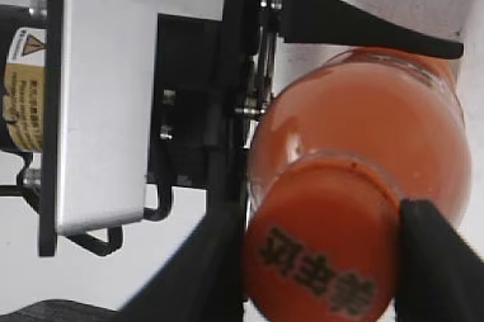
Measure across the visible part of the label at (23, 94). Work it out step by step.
Real size ~ 4.3 cm
Endpoints: (22, 150), (25, 28)
Apparent size = sqrt((25 - 22)**2 + (150 - 28)**2) = 122 px
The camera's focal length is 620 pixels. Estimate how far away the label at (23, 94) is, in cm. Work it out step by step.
Distance from the camera = focal length * real size / apparent size = 620 * 4.3 / 122 = 21.9 cm
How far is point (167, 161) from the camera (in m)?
0.214
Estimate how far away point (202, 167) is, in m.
0.219
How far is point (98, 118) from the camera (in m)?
0.151
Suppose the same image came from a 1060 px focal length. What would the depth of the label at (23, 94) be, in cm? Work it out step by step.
Distance from the camera = focal length * real size / apparent size = 1060 * 4.3 / 122 = 37.4 cm
